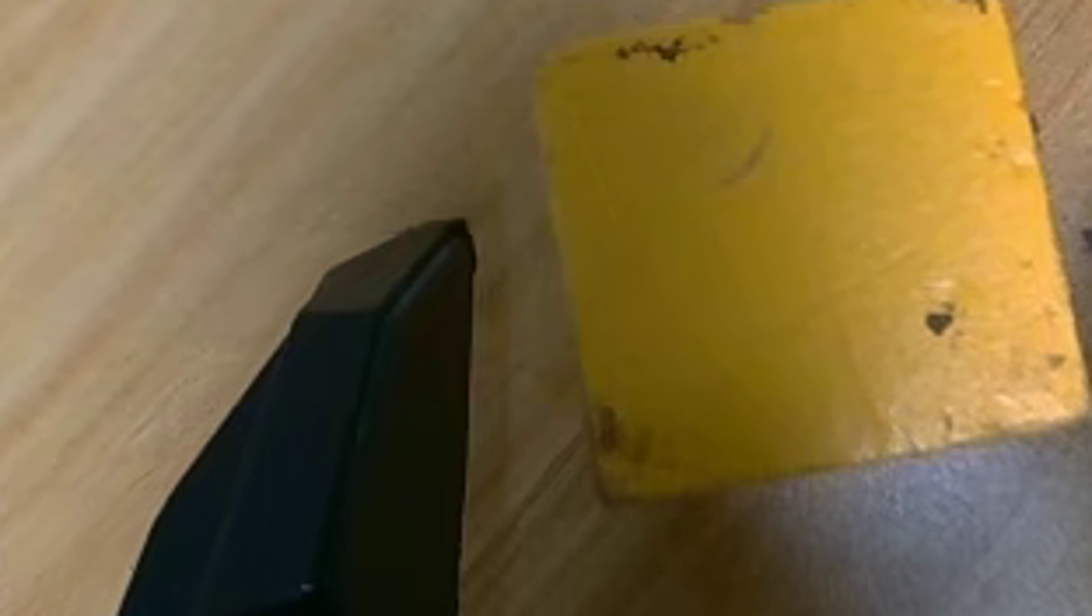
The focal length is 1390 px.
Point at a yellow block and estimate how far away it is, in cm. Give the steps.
Position in the image: (806, 236)
Endpoints: (569, 284), (1046, 191)
Size in pixels = √((1046 − 569)² + (284 − 191)²) = 486 px
Real size ≈ 3.8 cm
Depth = focal length × real size / size in pixels = 1390 × 3.8 / 486 = 10.9 cm
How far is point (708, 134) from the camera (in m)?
0.110
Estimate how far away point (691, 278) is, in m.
0.108
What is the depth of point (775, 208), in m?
0.109
